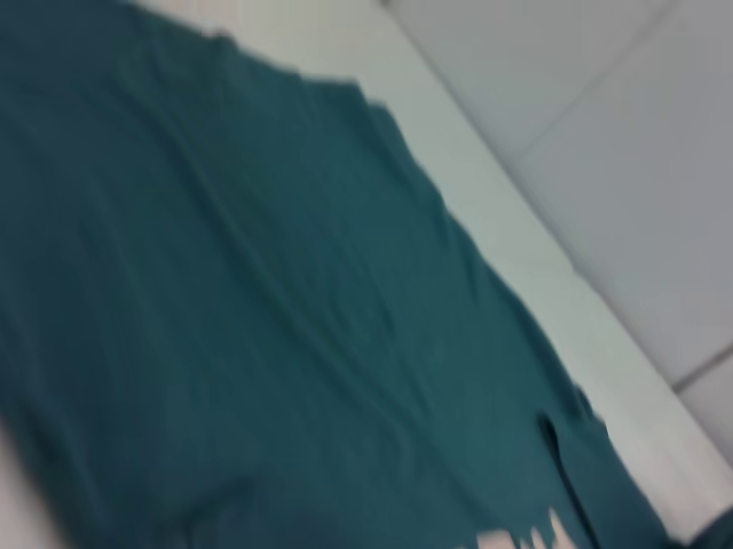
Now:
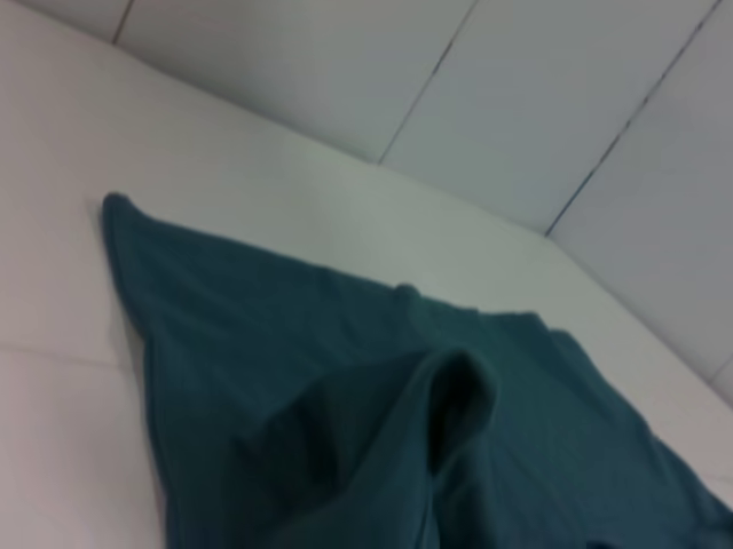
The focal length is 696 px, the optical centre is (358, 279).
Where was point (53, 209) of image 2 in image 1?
out of view
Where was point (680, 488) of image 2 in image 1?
[457, 253]
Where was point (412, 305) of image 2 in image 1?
[229, 59]
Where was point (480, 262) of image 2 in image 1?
[311, 26]
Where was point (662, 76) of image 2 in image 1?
out of view
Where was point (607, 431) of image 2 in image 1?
[404, 201]
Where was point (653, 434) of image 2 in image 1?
[448, 210]
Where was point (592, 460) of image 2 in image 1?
[385, 224]
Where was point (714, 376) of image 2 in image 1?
[511, 164]
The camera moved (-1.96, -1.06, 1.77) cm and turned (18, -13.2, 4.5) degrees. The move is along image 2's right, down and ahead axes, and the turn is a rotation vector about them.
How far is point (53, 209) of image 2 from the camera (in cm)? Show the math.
Match in image 1: out of view, so can't triangulate
Estimated depth ≈ 45.4 cm
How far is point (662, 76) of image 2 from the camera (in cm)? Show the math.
Match in image 1: out of view, so can't triangulate
Estimated depth ≈ 111.2 cm
